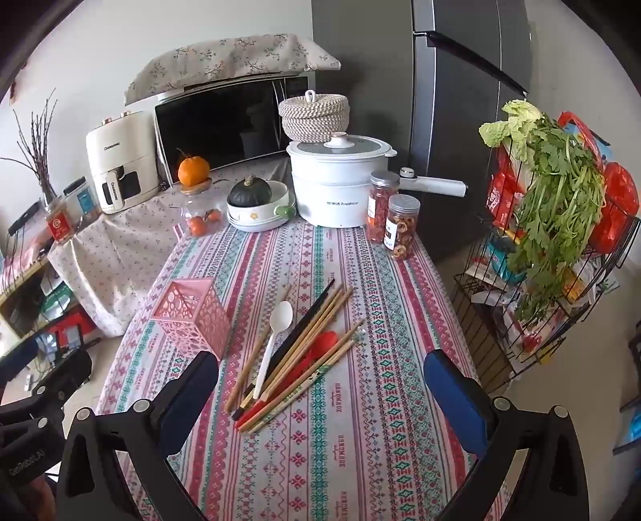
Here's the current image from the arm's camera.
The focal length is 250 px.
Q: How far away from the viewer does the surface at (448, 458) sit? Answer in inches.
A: Around 8.0 in.
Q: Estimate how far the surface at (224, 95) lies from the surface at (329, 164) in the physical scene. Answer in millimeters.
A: Around 390 mm.
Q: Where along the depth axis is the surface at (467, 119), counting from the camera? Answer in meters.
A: Around 0.527 m.
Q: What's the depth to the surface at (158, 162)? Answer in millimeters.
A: Around 581 mm.
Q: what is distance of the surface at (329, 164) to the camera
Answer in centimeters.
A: Around 43.0 cm.
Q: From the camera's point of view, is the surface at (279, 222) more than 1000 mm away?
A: No.
